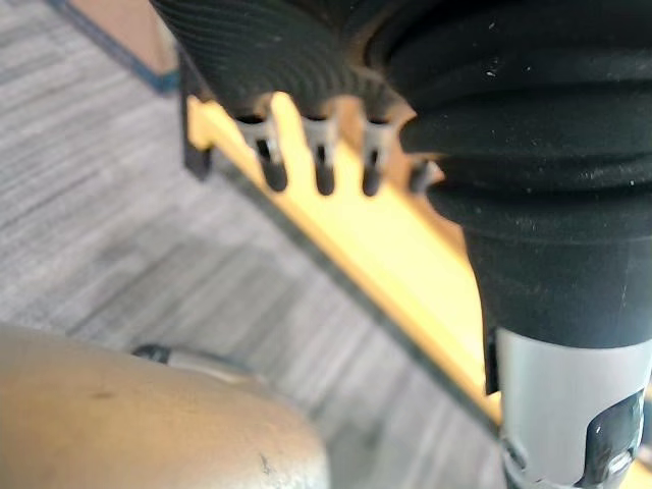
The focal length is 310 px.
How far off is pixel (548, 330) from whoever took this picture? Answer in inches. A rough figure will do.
Estimated at 3 in.

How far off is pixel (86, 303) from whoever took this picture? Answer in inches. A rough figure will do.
Estimated at 19 in.

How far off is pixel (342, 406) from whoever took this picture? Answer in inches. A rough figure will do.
Estimated at 23 in.

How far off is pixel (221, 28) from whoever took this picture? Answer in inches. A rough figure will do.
Estimated at 3 in.

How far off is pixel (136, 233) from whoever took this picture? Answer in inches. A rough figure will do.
Estimated at 21 in.

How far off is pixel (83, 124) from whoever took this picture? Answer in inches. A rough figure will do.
Estimated at 23 in.

